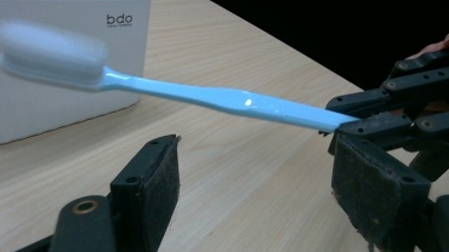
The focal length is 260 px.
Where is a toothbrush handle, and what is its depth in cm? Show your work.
Position in the image: (234, 101)
Edges: (229, 113), (234, 88)
Size in the image = sqrt((234 - 229)^2 + (113 - 88)^2) = 25 px
Physical size: about 1.1 cm
Depth = focal length * physical size / size in the image = 260 * 1.1 / 25 = 11.4 cm
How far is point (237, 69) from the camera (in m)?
0.40
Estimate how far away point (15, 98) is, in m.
0.18
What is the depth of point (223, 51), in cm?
43.3
